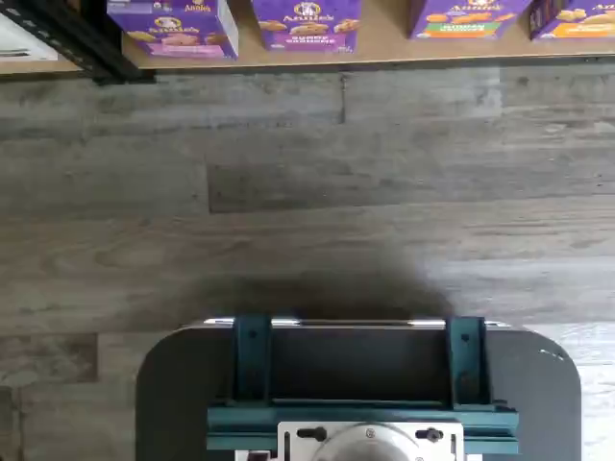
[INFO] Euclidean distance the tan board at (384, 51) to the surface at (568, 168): 36.7 centimeters.
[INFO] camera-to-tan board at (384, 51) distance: 91.8 centimeters.
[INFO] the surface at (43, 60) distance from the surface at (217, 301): 47.4 centimeters.
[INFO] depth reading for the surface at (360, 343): 66.3 centimeters.
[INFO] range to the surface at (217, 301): 99.2 centimeters.
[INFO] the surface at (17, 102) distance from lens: 100.7 centimeters.
